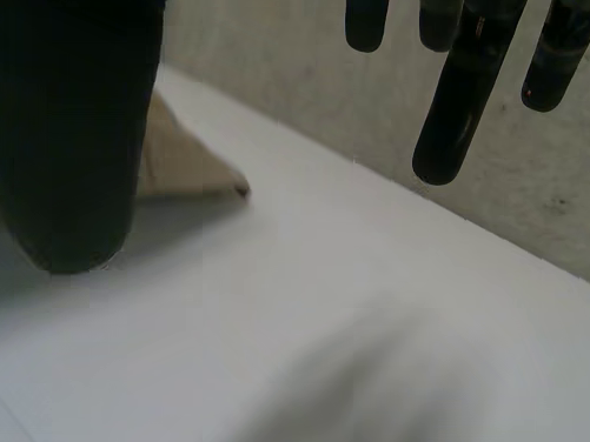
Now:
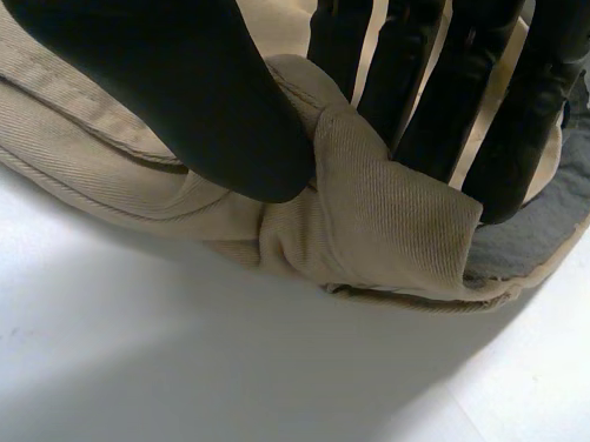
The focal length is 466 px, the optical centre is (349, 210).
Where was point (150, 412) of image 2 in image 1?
out of view
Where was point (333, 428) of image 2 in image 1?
out of view
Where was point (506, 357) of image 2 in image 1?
out of view
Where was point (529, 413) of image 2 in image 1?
out of view
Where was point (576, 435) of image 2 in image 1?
out of view
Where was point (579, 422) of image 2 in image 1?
out of view
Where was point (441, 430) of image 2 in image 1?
out of view
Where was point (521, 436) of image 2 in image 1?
out of view
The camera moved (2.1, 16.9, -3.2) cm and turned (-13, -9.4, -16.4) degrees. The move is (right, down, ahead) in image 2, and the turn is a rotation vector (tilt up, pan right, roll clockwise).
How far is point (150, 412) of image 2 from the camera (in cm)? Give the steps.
In image 1: out of view, so can't triangulate
Estimated depth ≈ 18.0 cm
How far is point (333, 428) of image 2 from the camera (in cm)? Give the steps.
In image 1: out of view, so can't triangulate
Estimated depth ≈ 20.7 cm
